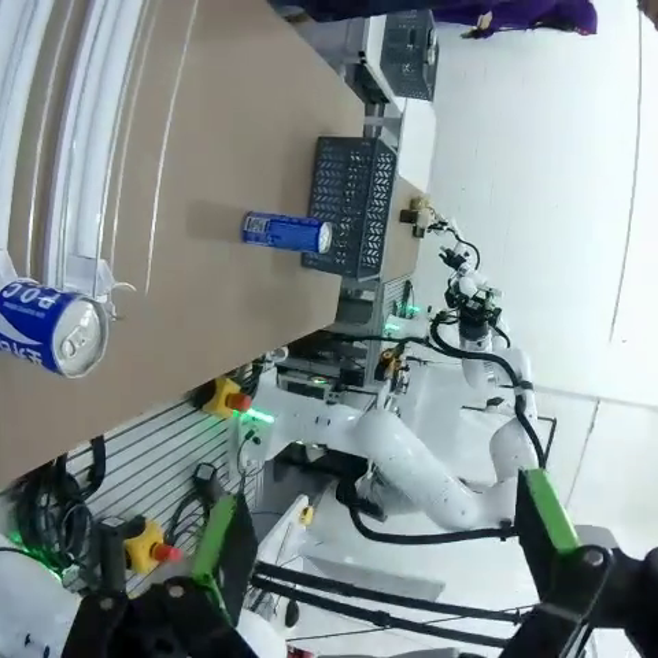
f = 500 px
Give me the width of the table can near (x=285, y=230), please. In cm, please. around 5.3 cm
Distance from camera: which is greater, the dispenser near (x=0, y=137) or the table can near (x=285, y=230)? the table can
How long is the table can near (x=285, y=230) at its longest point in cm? around 14.3 cm
